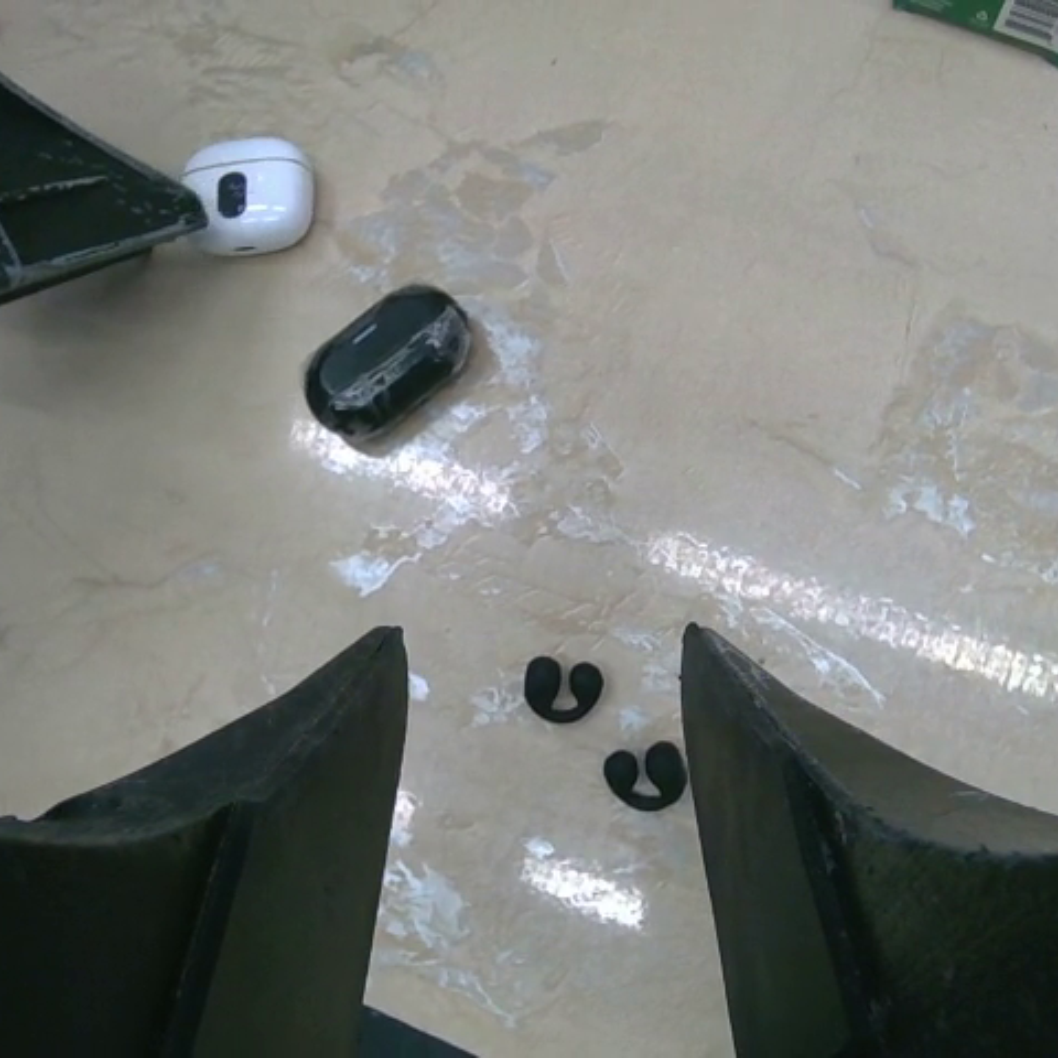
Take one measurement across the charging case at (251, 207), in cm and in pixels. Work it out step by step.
Physical size ≈ 4.4 cm
Edges: (243, 142), (257, 253)
Size in the image = √((257 - 243)² + (253 - 142)²) = 112 px
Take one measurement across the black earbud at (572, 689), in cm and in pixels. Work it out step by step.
Physical size ≈ 2.6 cm
Edges: (525, 689), (602, 689)
Size in the image = 602 - 525 = 77 px
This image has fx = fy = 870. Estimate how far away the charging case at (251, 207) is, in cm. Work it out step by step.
Distance from the camera = focal length · physical size / size in the image = 870 · 4.4 / 112 = 34.2 cm
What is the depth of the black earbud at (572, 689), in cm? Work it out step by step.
Distance from the camera = focal length · physical size / size in the image = 870 · 2.6 / 77 = 29.4 cm
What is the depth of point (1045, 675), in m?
0.281
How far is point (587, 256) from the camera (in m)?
0.332
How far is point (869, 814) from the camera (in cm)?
7.0
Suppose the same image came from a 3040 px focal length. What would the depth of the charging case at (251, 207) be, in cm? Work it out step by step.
Distance from the camera = focal length · physical size / size in the image = 3040 · 4.4 / 112 = 119.4 cm
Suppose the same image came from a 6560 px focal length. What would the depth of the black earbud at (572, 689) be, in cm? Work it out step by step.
Distance from the camera = focal length · physical size / size in the image = 6560 · 2.6 / 77 = 221.5 cm
